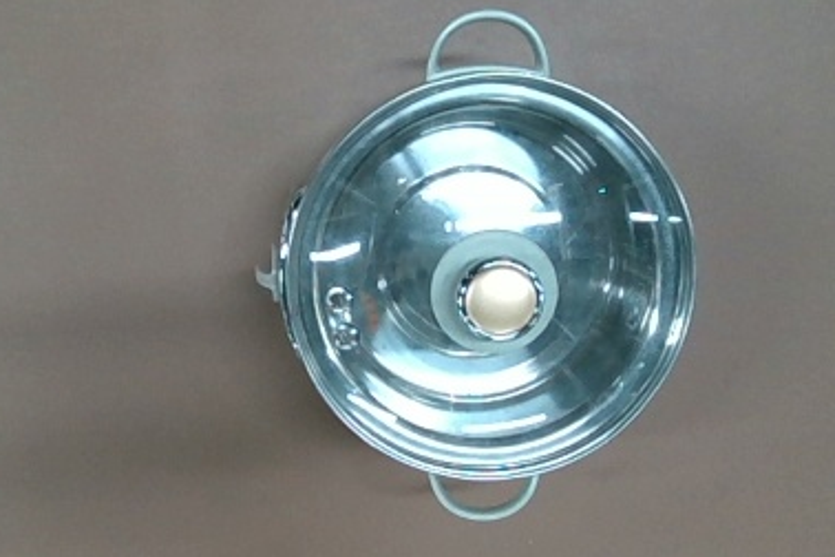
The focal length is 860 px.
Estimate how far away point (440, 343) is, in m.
0.574
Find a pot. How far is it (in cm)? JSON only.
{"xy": [489, 297], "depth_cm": 45.7}
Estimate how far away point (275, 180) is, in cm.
61.7
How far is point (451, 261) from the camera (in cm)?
47.3
